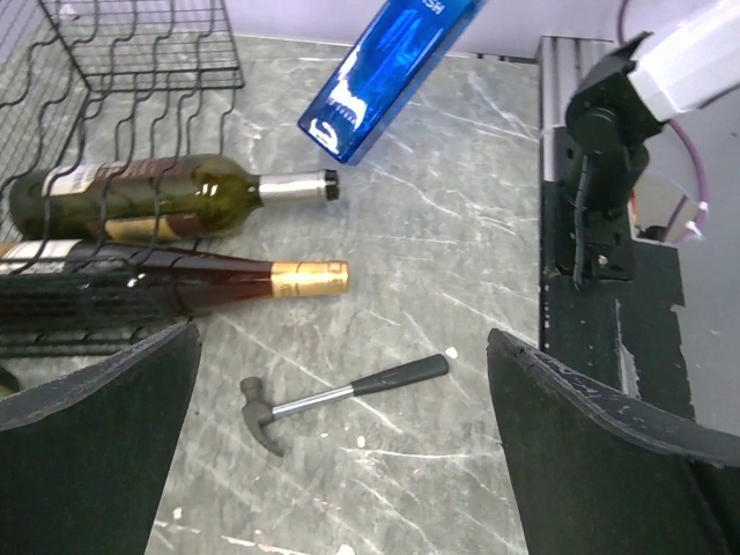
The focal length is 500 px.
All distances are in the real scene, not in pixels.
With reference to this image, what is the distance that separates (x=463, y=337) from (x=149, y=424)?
1.134 feet

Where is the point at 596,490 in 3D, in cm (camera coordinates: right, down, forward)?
(3.7, 3.5, 8.2)

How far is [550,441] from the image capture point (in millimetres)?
101

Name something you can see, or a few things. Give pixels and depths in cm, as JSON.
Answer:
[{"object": "gold cap", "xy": [310, 279], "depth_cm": 40.7}, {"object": "small hammer", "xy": [335, 396], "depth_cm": 39.6}, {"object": "silver cap", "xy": [294, 187], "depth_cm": 44.2}, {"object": "blue square bottle", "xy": [382, 69], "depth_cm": 41.1}]

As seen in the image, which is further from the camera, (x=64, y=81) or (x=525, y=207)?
(x=64, y=81)

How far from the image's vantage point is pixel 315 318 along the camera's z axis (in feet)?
1.45

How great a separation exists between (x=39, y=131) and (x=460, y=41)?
55.1 centimetres

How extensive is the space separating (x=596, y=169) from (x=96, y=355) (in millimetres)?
462

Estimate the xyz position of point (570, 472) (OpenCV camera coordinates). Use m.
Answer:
(0.037, 0.036, 0.092)

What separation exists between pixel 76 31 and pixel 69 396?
0.80m

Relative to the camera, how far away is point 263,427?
390 mm

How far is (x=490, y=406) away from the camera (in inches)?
15.75

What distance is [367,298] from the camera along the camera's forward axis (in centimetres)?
45.4

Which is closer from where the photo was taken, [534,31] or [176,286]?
[176,286]

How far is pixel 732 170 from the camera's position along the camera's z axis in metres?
0.54

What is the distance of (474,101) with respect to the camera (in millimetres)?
608

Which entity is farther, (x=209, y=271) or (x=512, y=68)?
(x=512, y=68)

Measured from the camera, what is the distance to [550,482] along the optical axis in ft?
0.33
